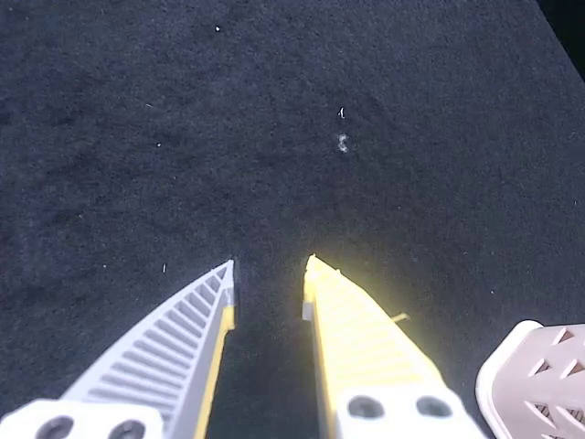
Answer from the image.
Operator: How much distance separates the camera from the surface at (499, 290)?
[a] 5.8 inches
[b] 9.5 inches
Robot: b
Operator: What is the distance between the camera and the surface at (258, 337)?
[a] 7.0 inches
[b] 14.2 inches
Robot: a
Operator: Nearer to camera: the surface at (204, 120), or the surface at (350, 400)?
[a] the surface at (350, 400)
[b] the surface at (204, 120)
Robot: a
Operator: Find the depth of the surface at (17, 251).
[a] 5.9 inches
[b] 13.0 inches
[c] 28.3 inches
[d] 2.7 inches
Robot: a
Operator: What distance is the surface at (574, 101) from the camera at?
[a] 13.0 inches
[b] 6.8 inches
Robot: a
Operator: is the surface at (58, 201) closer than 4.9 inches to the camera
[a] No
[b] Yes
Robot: a
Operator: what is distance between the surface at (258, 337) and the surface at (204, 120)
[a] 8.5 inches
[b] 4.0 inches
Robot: b
